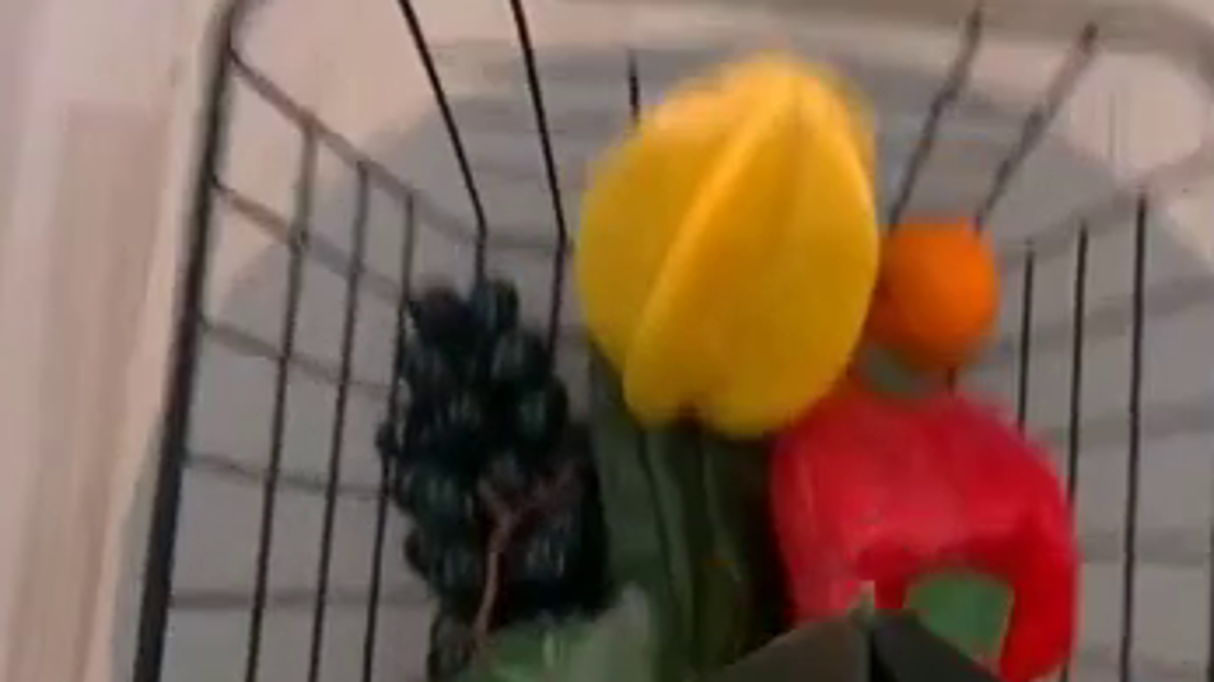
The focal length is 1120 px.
Q: If you extend the line from the ridged yellow fruit @ (x=729, y=236) through the red pepper @ (x=918, y=487) beyond the red pepper @ (x=918, y=487), does it keep heading right or left horizontally?
A: right
Q: Once the photo is flipped left to right, which side of the frame holds the red pepper @ (x=918, y=487), right or left?
A: left
